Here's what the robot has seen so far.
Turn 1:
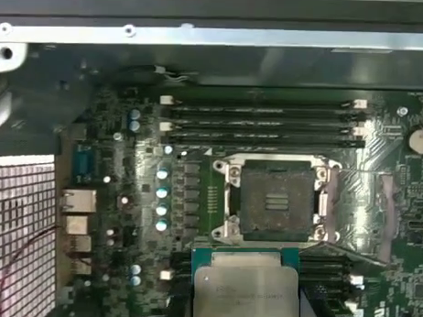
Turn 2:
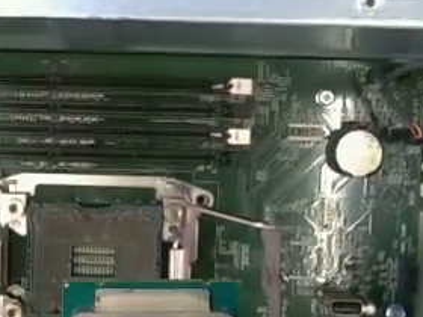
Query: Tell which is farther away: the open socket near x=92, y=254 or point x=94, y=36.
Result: The open socket near x=92, y=254 is further away.
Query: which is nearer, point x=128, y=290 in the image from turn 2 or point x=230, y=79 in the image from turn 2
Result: Point x=128, y=290 in the image from turn 2 is closest.
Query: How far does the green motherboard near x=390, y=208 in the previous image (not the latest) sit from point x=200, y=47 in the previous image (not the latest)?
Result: approx 0.224 m
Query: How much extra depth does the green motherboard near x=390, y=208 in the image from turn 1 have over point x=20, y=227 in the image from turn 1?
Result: Estimated 0.069 m.
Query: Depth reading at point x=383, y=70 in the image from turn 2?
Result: Depth: 0.277 m.
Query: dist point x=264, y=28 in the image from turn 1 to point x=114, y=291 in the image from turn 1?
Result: Looks like 0.251 m.
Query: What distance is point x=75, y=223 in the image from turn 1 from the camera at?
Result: I'd say 0.274 m.
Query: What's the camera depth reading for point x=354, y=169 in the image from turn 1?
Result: Depth: 0.290 m.
